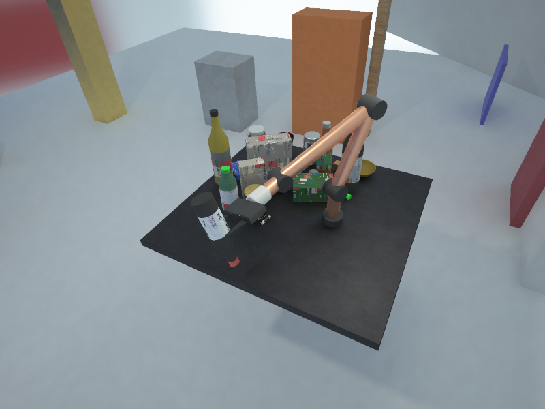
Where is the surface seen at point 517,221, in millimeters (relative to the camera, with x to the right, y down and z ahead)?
(1554, 110, 2189)

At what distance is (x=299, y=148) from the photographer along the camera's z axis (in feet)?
5.147

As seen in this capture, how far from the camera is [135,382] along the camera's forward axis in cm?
157.2

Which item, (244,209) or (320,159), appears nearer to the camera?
(244,209)

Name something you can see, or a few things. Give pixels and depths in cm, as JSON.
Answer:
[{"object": "box", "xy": [310, 187], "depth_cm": 123.5}, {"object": "bottle", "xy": [227, 187], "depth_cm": 116.1}]

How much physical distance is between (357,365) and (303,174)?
3.097 feet

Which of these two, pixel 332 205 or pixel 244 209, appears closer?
pixel 244 209

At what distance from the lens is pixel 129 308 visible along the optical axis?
6.139 feet

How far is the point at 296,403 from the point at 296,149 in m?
1.104

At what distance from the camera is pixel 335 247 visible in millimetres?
1105

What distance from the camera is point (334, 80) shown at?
2.773 m

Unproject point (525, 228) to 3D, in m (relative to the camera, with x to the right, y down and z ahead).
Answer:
(1.542, 0.143, 2.101)

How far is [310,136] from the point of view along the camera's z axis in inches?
54.88

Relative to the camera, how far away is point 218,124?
1.237 meters

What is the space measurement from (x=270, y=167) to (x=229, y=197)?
18.8 cm

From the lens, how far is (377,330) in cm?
88.1

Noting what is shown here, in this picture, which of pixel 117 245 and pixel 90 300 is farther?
pixel 117 245

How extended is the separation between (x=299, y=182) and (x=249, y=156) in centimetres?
20.6
